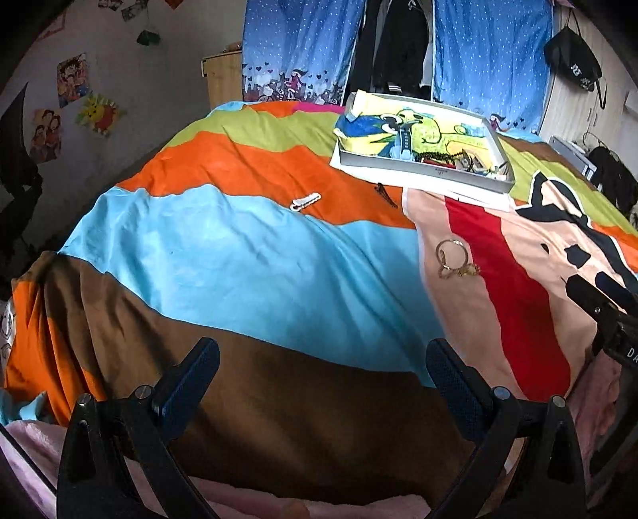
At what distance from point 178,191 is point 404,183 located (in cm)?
38.4

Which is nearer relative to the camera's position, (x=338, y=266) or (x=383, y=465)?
(x=383, y=465)

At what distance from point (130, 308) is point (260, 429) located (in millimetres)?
178

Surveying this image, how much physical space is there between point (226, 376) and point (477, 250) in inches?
13.72

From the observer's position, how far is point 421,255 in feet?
0.943

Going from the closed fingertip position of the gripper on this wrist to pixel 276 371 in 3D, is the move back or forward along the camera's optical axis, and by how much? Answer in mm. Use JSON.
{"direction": "forward", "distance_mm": 44}

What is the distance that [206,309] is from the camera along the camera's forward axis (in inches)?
7.78

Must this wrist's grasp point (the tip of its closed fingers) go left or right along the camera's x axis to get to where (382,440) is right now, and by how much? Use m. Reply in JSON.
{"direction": "right", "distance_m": 0.048}

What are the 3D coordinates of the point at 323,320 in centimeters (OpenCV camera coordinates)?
(0.2, 4.6, 21.5)

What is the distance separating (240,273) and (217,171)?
0.223 meters

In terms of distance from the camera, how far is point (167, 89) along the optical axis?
140.8 centimetres

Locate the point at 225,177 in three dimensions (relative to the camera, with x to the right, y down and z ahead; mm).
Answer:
(-148, -142, 344)

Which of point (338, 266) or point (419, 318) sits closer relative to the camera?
point (419, 318)

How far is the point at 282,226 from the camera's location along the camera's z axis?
0.955 ft

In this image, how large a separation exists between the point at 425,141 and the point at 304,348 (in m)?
0.473

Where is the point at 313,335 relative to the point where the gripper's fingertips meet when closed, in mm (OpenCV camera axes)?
(-6, 22, 72)

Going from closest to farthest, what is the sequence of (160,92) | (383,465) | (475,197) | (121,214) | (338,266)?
(383,465), (338,266), (121,214), (475,197), (160,92)

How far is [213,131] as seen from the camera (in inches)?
17.20

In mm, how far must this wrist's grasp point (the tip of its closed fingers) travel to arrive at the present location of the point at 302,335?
73

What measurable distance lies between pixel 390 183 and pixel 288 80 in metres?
1.085

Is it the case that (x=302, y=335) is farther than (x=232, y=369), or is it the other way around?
(x=302, y=335)

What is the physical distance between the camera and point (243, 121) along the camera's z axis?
48.9 cm

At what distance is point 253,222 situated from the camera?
11.18 inches

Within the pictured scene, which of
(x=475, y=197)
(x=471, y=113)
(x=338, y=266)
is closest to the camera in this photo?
(x=338, y=266)

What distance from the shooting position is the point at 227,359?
173mm

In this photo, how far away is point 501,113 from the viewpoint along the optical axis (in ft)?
2.563

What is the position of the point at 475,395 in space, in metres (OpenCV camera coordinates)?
(0.051, 0.042, 0.061)
